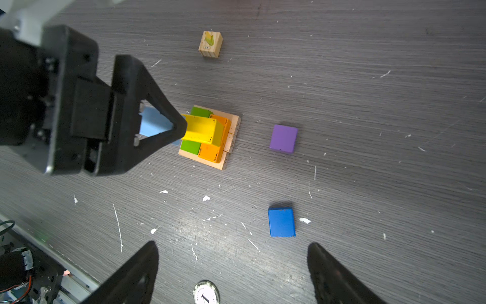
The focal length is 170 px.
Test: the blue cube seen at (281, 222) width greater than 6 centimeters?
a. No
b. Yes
a. No
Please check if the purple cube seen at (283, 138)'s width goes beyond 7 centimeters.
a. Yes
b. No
b. No
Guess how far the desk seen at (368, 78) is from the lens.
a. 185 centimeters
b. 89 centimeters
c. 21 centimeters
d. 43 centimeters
c. 21 centimeters
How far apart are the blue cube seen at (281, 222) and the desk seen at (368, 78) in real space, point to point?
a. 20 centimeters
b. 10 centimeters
a. 20 centimeters
